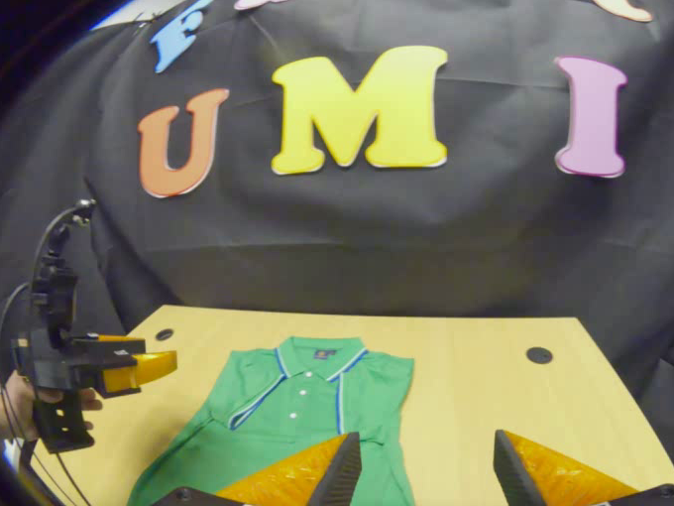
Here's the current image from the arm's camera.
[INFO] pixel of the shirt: column 303, row 421
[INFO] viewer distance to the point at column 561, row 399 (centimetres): 35
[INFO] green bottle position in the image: can't see any green bottle
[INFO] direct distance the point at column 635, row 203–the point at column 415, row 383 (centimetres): 60
